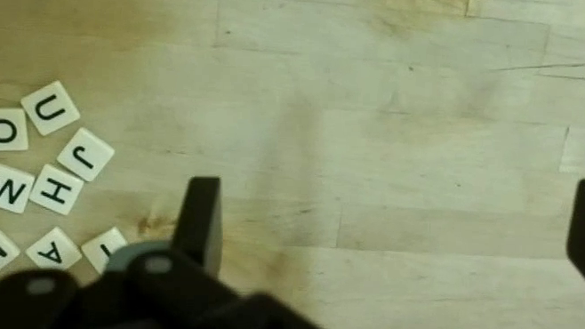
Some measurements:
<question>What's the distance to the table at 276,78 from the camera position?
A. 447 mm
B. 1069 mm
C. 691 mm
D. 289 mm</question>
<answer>D</answer>
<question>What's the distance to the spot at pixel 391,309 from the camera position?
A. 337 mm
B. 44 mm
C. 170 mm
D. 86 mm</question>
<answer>A</answer>
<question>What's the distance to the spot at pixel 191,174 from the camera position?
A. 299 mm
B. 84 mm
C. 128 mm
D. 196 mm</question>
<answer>A</answer>
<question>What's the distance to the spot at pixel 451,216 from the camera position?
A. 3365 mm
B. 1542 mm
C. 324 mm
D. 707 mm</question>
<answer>C</answer>
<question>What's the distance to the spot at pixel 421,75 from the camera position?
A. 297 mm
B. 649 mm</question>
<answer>A</answer>
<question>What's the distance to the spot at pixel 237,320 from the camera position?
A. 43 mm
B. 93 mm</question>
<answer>B</answer>
